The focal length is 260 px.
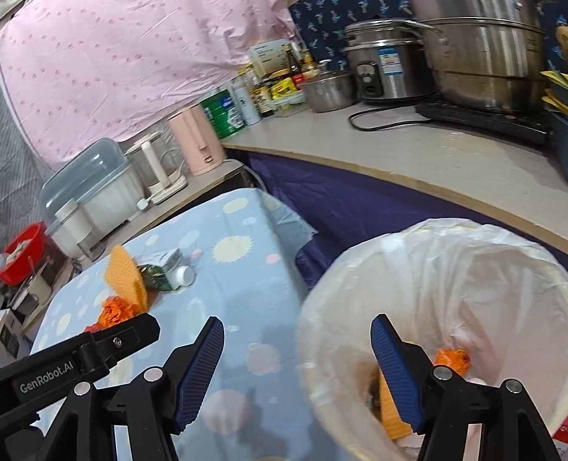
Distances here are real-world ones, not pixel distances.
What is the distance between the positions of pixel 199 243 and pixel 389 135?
40.6cm

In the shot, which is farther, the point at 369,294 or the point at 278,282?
the point at 278,282

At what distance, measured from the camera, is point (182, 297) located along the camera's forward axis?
341mm

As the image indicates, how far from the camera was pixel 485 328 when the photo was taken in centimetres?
24.3

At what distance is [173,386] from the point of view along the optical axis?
0.07m

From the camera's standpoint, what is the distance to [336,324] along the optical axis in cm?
21.8

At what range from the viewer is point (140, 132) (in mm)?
908

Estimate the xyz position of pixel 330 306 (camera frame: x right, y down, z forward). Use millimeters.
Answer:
(40, 65, 220)

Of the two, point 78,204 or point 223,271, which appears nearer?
point 223,271

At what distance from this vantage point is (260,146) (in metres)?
0.69

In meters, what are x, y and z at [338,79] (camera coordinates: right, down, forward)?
(0.157, -0.467, 0.706)

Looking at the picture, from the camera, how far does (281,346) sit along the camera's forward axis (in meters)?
0.24

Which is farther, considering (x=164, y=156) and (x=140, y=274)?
(x=164, y=156)

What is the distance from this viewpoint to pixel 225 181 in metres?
0.81

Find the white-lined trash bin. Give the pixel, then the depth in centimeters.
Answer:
(509,250), 19.0 centimeters

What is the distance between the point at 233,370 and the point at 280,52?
4.242 ft

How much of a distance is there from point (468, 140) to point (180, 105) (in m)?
1.03

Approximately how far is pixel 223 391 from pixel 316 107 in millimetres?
821
